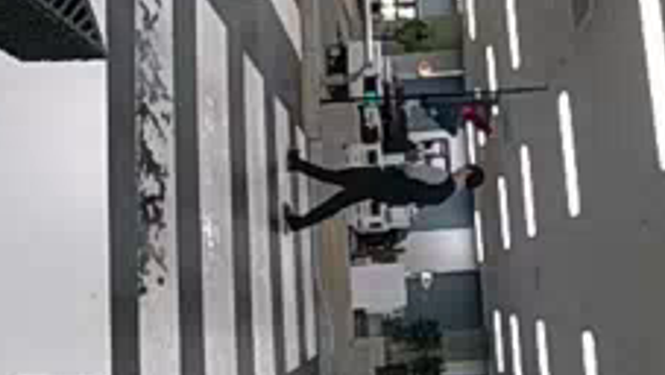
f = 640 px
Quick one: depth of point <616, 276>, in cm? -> That's 517.6 cm.
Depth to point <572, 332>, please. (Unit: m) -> It's about 6.729 m away.
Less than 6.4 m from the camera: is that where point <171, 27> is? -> Yes
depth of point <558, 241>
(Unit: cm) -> About 723.9 cm from the camera.
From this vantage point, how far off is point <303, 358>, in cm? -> Its depth is about 564.7 cm.
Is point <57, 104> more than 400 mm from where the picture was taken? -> Yes
